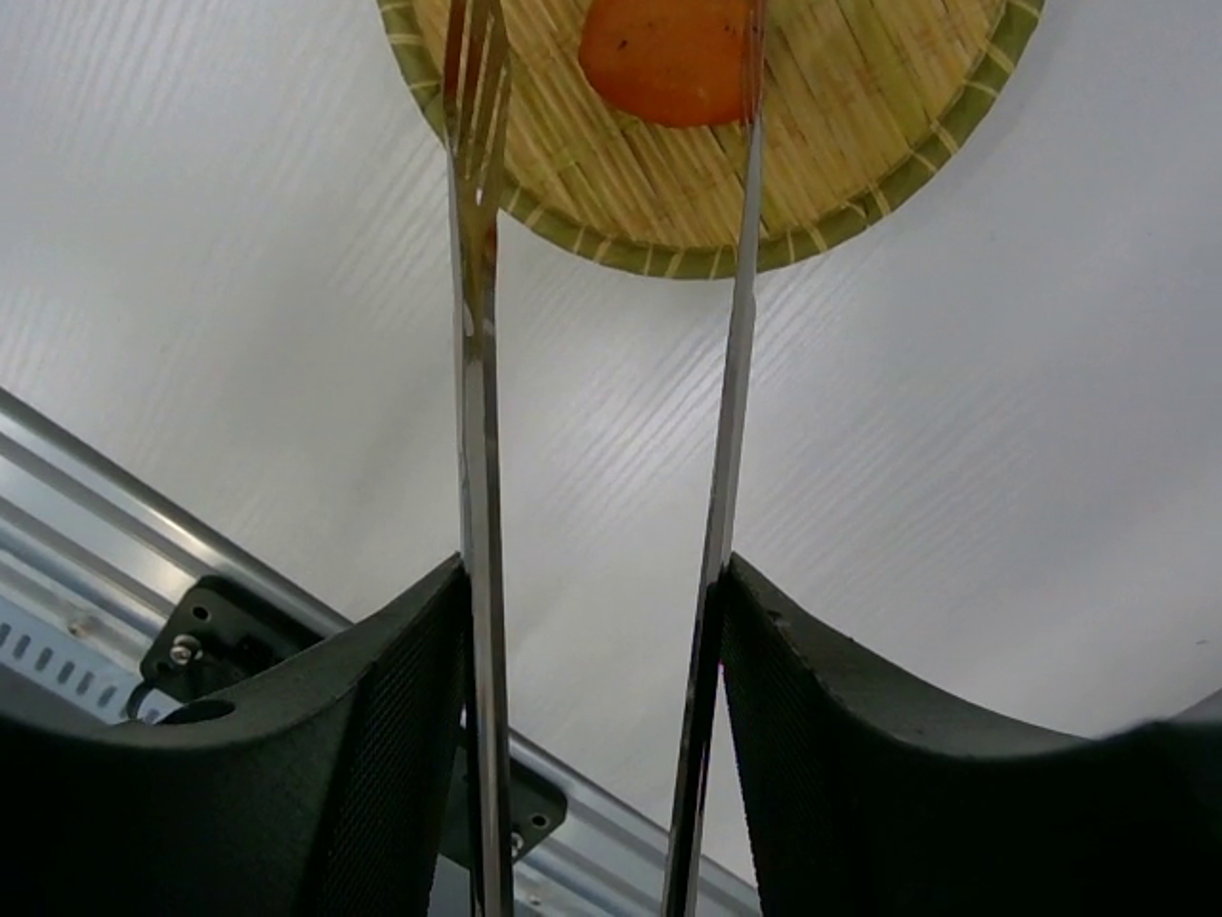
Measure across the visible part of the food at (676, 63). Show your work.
Real span ≈ 4.2 cm
Opposite edges: (581, 63), (741, 63)
Span in the image = 741 − 581 = 160 px
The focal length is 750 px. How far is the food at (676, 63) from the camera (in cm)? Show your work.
Depth = focal length × real span / span in the image = 750 × 4.2 / 160 = 19.7 cm
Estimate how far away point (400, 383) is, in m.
0.272
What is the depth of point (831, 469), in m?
0.273
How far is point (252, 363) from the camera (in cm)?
27.3
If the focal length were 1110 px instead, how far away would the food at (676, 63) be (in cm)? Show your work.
Depth = focal length × real span / span in the image = 1110 × 4.2 / 160 = 29.1 cm
